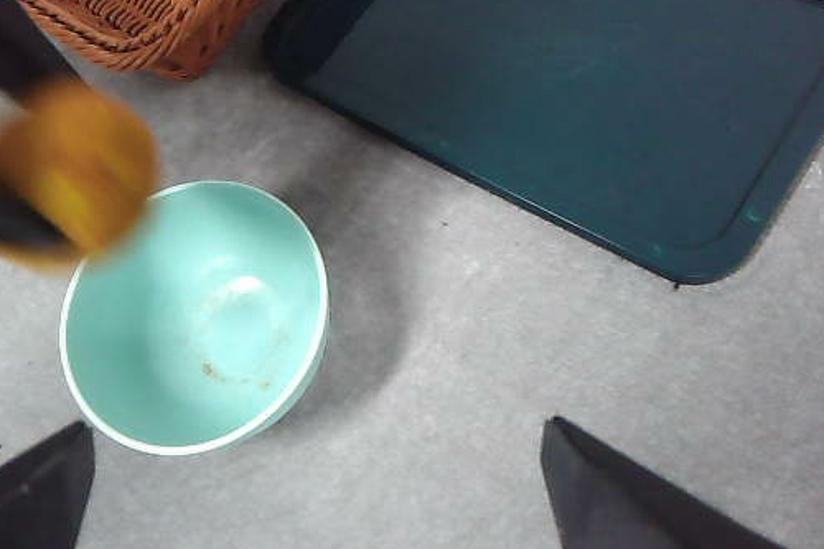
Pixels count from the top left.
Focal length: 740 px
Question: If a hand at the photo's centre reaches for the bowl @ [193, 332], does it go right or left? Answer in JSON.
Answer: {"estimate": "left"}

Question: If the gripper is at the image centre, which way, left or right, must it move in the image to reach the bowl @ [193, 332]? Answer in JSON.
Answer: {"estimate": "left"}

